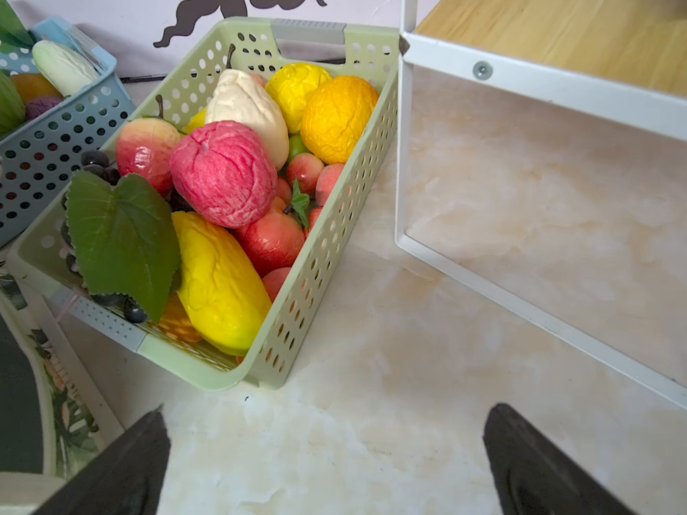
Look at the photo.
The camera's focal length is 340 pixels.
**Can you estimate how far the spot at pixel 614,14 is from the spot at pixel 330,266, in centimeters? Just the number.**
19.8

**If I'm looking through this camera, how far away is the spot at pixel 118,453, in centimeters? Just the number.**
7.7

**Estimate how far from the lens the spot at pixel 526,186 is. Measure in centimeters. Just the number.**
29.1

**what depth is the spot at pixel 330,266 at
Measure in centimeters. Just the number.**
26.0

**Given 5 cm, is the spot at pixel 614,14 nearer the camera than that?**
No

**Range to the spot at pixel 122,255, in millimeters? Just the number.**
159

